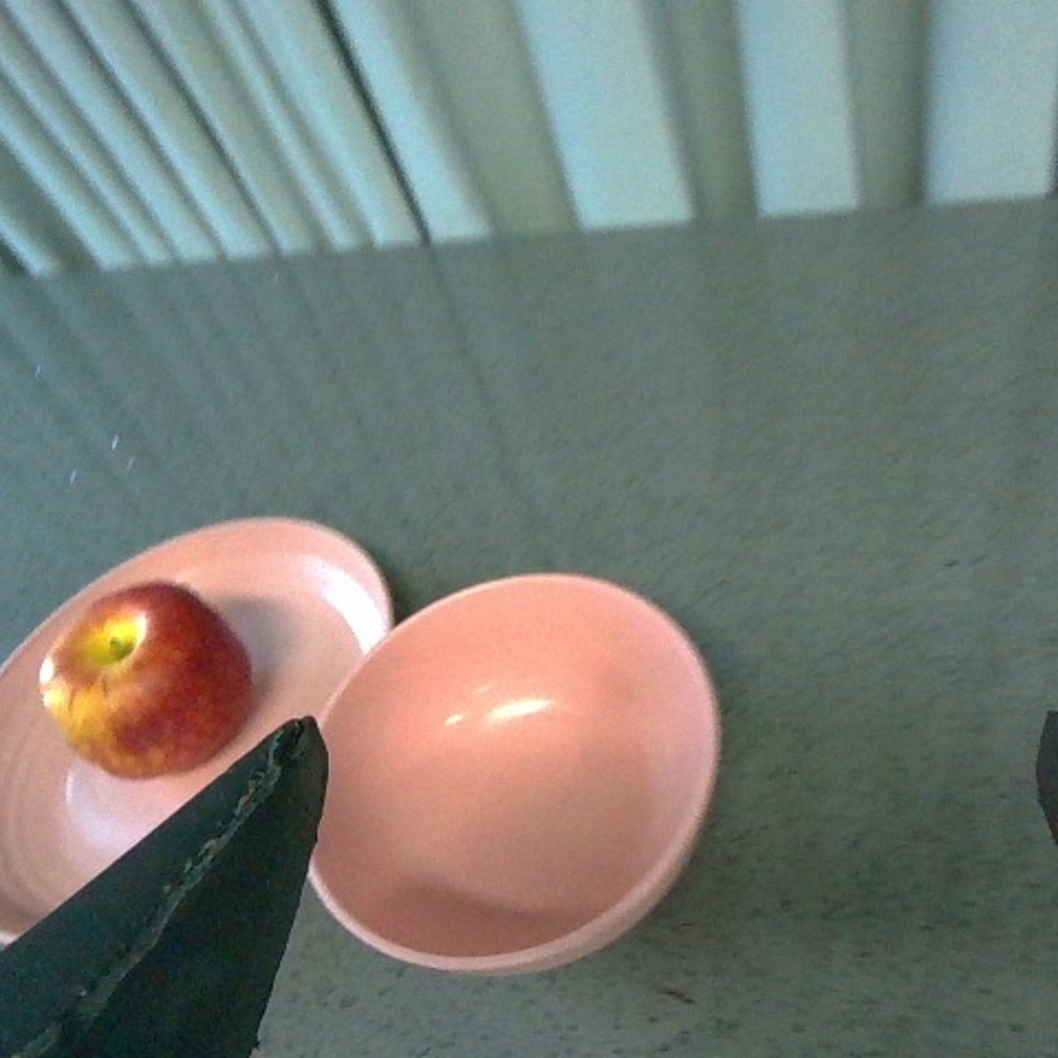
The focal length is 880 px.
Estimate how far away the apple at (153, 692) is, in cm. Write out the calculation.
Physical span ≈ 7.8 cm
Edge pixels: (92, 604), (203, 763)
Span in pixels = √((203 - 92)² + (763 - 604)²) = 194 px
Depth = focal length × physical span / span in pixels = 880 × 7.8 / 194 = 35.4 cm
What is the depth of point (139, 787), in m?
0.36
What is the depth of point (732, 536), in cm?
38.5
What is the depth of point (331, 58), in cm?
55.6
